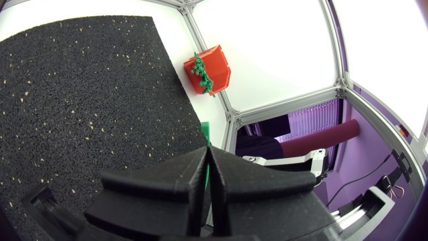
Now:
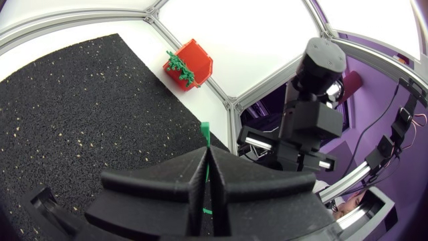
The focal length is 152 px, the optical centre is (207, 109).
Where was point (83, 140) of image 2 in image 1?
[95, 123]
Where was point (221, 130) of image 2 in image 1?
[218, 138]
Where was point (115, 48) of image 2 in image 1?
[146, 32]
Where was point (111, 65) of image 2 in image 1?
[138, 50]
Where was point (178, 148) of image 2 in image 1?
[178, 150]
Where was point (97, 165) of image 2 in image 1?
[103, 152]
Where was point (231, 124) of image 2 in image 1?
[227, 134]
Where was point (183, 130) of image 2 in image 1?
[187, 133]
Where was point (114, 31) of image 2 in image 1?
[148, 13]
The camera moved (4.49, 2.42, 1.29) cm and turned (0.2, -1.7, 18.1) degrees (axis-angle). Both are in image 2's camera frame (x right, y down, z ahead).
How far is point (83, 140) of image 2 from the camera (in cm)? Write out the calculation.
In image 1: (95, 123)
Lens distortion: too large to triangulate
Estimated depth ≈ 17.4 cm
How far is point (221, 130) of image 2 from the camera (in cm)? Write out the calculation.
In image 1: (218, 138)
Lens distortion: small
Without the rotation = (218, 138) rotated by (-0.2, 1.7, -18.1) degrees = (231, 133)
Shift in x = 231 - 221 = 10 px
Pixels from centre = 231 - 207 = 24 px
Depth = (focal length × move right - pixels from centre × move ahead) / shift = (152 × 4.49 - 24 × 1.29) / 10 = (682.48 - 30.96) / 10 = 651.52 / 10 = 65.2 cm
